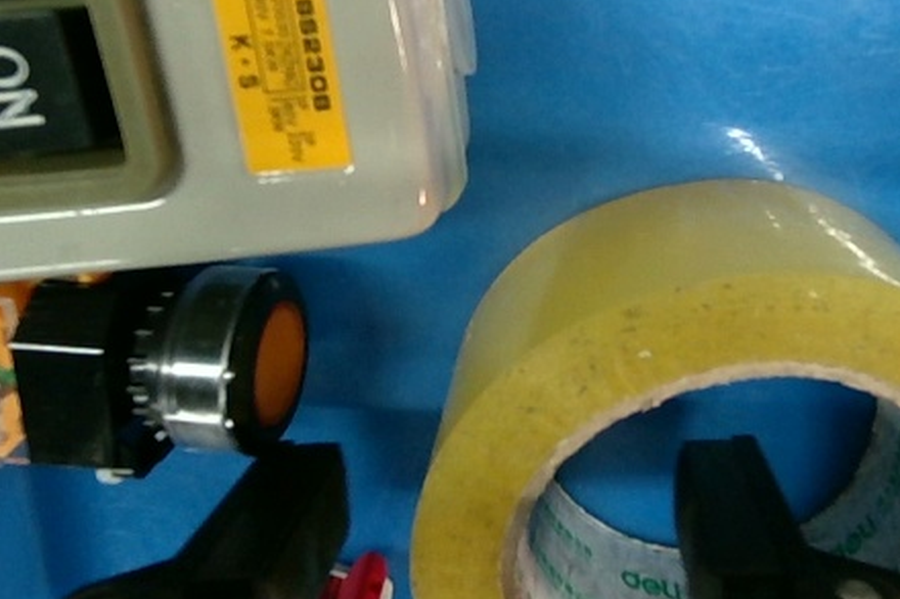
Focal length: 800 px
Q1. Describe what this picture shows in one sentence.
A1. Two black gripper fingers reach over a blue surface holding a roll of clear yellowish tape, a push button with an orange face, and a grey case with an orange-yellow label.

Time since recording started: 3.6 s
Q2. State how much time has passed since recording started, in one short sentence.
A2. 3.6 s have passed since recording started.

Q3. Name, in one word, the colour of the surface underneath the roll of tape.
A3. Blue

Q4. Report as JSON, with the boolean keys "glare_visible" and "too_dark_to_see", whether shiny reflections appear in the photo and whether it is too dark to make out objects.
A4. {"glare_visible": true, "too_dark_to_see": false}

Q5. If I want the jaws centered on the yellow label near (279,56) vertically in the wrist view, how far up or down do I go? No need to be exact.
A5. 84 mm up

